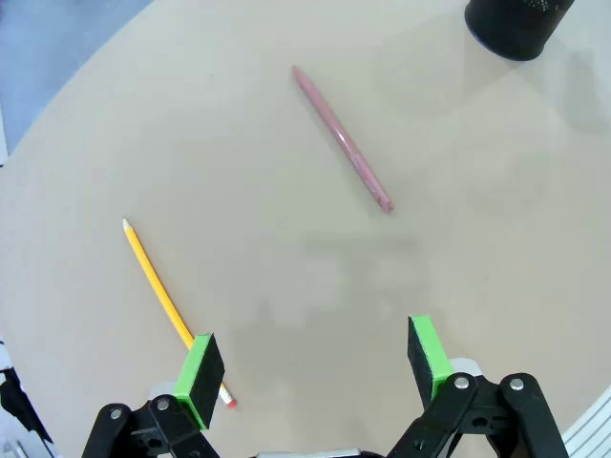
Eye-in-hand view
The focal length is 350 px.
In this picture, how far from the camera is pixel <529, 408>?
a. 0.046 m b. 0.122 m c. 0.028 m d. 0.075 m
d
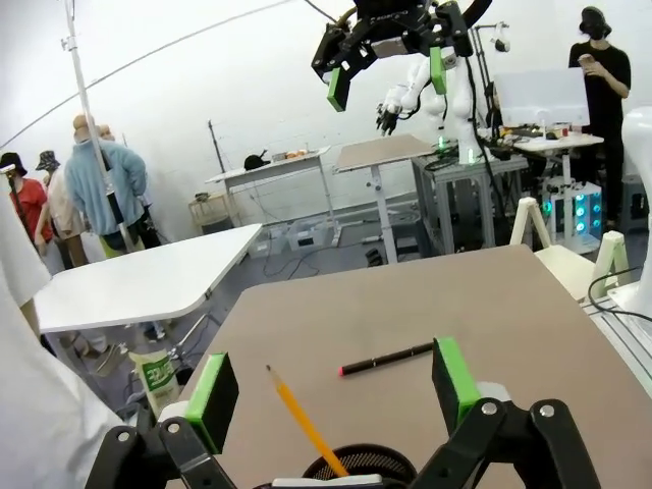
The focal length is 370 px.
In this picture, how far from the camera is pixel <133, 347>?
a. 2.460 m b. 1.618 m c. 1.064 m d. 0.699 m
a
